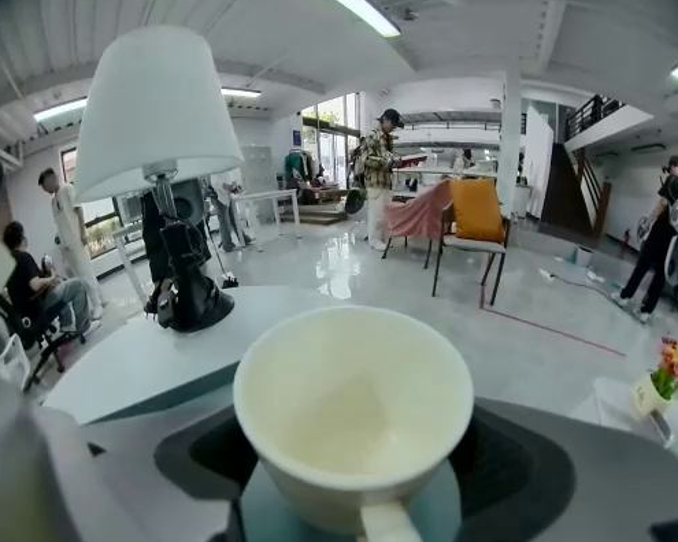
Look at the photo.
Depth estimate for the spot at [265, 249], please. ~2.91 meters
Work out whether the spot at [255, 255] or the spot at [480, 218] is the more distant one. The spot at [255, 255]
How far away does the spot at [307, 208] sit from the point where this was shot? ~4.67 meters
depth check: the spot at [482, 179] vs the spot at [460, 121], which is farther The spot at [460, 121]
